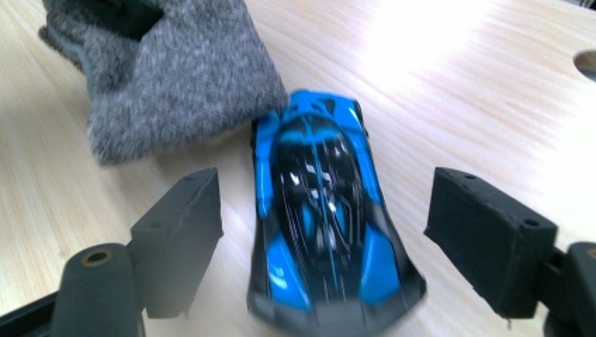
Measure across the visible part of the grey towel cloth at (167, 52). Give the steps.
True size ≈ 9.0 cm
Opposite edges: (88, 84), (250, 19)
Size in pixels = √((250 − 88)² + (84 − 19)²) = 175 px
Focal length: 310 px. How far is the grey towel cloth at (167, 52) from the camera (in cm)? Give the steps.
Depth = focal length × true size ÷ size in pixels = 310 × 9.0 ÷ 175 = 15.9 cm
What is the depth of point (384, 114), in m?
0.213
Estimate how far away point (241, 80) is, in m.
0.158
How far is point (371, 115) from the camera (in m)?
0.212
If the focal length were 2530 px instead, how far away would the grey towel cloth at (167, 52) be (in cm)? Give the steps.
Depth = focal length × true size ÷ size in pixels = 2530 × 9.0 ÷ 175 = 130.1 cm
